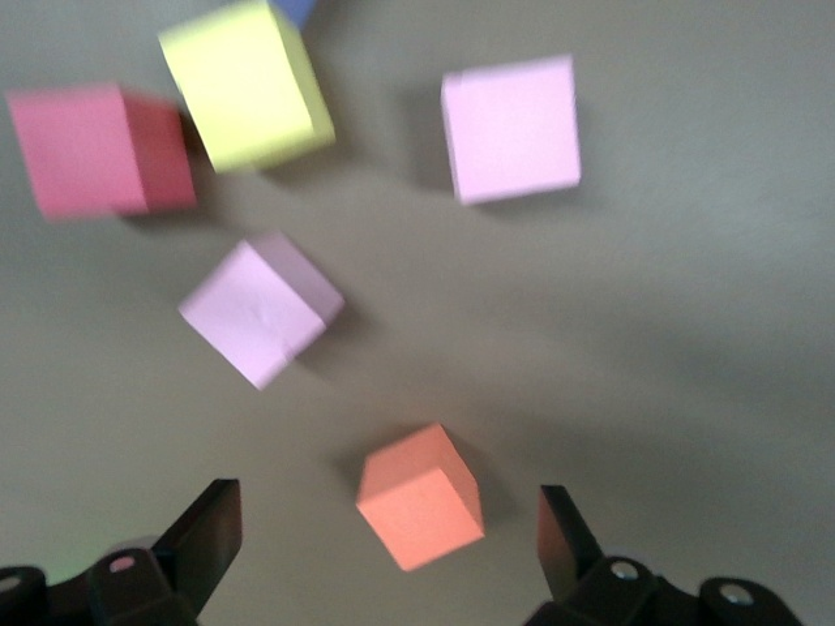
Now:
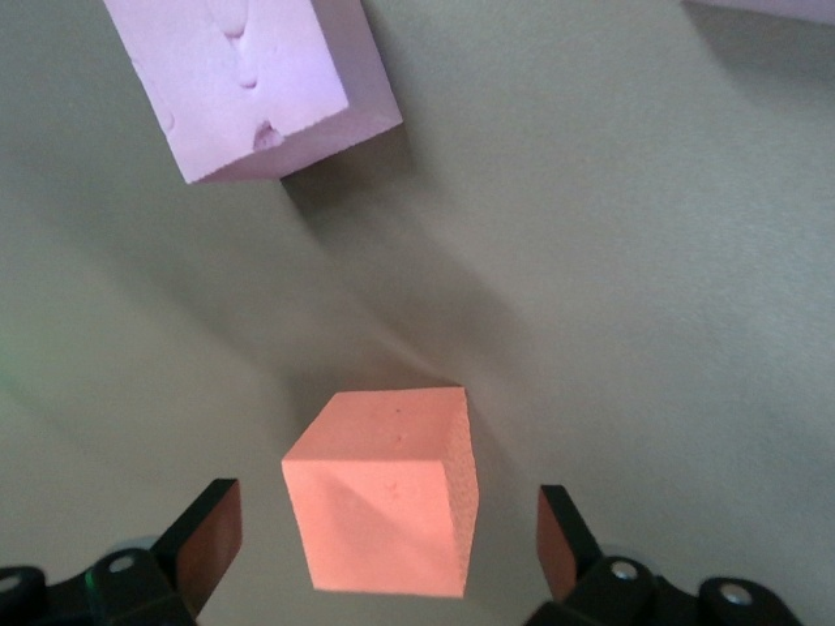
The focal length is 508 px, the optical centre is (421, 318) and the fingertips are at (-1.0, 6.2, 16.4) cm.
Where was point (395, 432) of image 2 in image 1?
[410, 463]
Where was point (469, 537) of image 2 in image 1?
[475, 505]
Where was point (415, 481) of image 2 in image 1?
[431, 485]
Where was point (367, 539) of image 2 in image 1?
[418, 527]
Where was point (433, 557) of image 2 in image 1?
[458, 520]
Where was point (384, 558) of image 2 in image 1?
[432, 533]
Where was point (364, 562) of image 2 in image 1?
[423, 540]
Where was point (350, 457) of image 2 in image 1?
[391, 486]
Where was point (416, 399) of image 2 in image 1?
[414, 441]
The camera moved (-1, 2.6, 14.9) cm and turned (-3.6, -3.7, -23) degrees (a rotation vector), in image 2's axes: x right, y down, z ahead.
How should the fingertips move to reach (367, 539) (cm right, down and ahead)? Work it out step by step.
In image 1: (418, 527)
Lens distortion: small
Corrected for the turn = (418, 527) rotated by (3.6, 3.7, 23) degrees = (377, 480)
Parallax in y = 480 - 539 = -59 px
Pixels from centre = 480 - 318 = 162 px
Depth = (focal length * move down - pixels from centre * move ahead) / parallax = (508 * 2.6 - 162 * 14.9) / (-59) = (1320.8 - 2413.8) / (-59) = -1093 / (-59) = 18.5 cm
Right of the camera = (x - centre x) * depth / focal length = (367 - 421) * 18.5 / 508 = -2.0 cm
Down from the camera = (y - centre y) * depth / focal length = (539 - 318) * 18.5 / 508 = 8.0 cm
From the fingertips = (right, down, depth) - fingertips = (-2.0, 8.0, 18.5) - (-1.0, 6.2, 16.4) = (-1.0, 1.8, 2.1) cm
Between the fingers? no
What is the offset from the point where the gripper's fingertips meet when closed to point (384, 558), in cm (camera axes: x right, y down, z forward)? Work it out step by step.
In image 1: (432, 533)
Lens distortion: small
Corrected for the turn = (432, 533) rotated by (3.6, 3.7, 23) degrees = (387, 491)
Parallax in y = 491 - 558 = -67 px
Pixels from centre = 491 - 318 = 173 px
Depth = (focal length * move down - pixels from centre * move ahead) / parallax = (508 * 2.6 - 173 * 14.9) / (-67) = (1320.8 - 2577.7) / (-67) = -1256.9 / (-67) = 18.8 cm
Right of the camera = (x - centre x) * depth / focal length = (384 - 421) * 18.8 / 508 = -1.4 cm
Down from the camera = (y - centre y) * depth / focal length = (558 - 318) * 18.8 / 508 = 8.9 cm
From the fingertips = (right, down, depth) - fingertips = (-1.4, 8.9, 18.8) - (-1.0, 6.2, 16.4) = (-0.4, 2.7, 2.4) cm
Between the fingers? no
